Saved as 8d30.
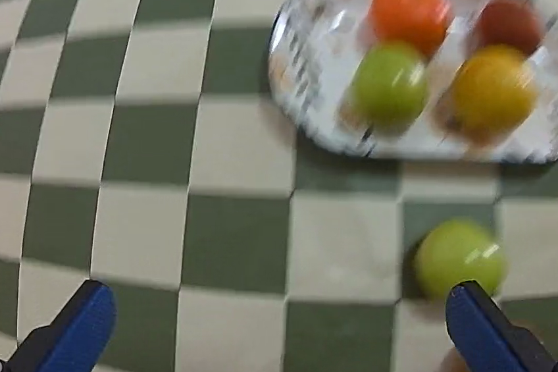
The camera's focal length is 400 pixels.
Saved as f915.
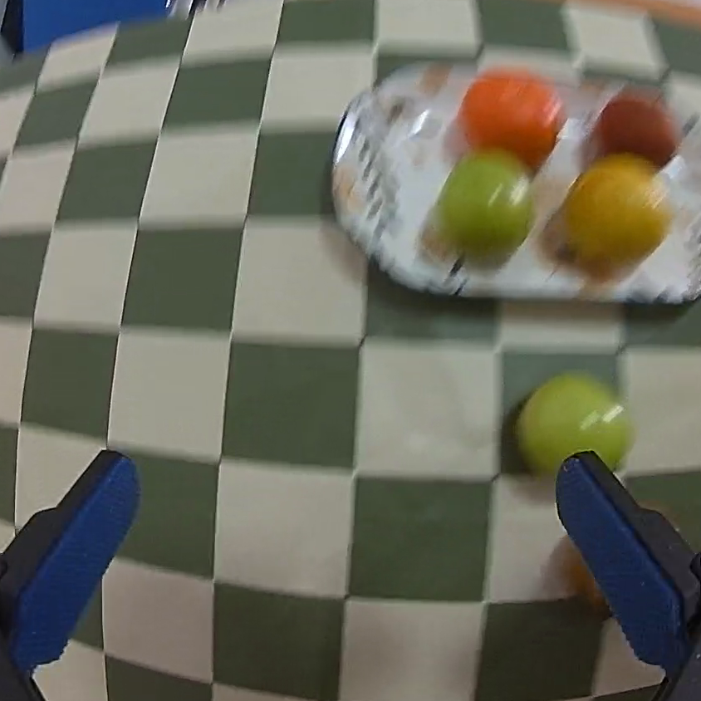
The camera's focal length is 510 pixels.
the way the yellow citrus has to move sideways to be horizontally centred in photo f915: left.
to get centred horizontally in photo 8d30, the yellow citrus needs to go left.
